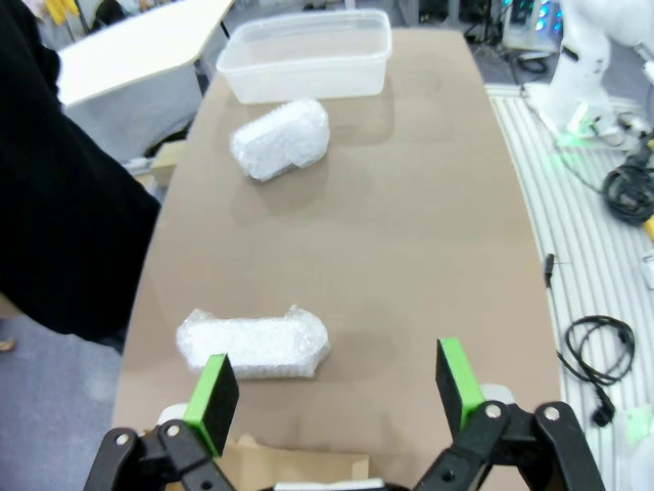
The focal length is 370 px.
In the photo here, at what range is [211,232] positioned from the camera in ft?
1.83

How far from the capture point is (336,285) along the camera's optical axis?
489 millimetres

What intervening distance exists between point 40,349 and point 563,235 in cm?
229.2

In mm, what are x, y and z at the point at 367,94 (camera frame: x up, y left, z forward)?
(298, -69, 663)

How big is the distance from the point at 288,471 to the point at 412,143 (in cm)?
52.1

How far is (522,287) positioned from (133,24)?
5.175 ft

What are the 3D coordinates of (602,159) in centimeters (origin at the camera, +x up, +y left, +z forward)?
(21.9, -64.1, 69.5)

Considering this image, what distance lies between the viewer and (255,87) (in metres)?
0.65

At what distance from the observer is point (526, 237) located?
48.7 cm

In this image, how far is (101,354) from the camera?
1477mm

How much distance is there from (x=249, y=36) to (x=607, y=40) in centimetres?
78.2

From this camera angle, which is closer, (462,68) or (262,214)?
(262,214)

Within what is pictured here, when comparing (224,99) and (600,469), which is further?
(224,99)

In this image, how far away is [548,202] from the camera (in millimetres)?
663

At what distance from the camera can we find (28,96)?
0.37 meters

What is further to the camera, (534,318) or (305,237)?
(305,237)

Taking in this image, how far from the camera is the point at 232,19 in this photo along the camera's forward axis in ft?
9.13
